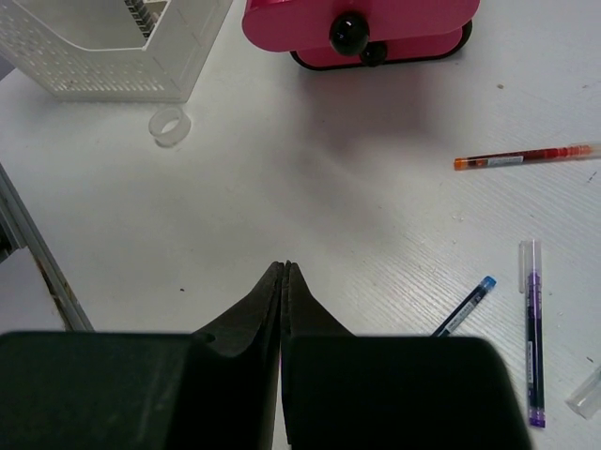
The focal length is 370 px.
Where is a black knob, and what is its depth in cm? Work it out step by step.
Pixel: (349, 32)
Endpoints: (330, 34), (368, 34)
Size in pixels = 368 - 330 = 38 px
Actual size ≈ 2.9 cm
Depth = focal length · actual size / size in pixels = 370 · 2.9 / 38 = 28.2 cm
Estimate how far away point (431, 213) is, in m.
0.34
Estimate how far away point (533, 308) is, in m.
0.28
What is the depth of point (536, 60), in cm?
37.8
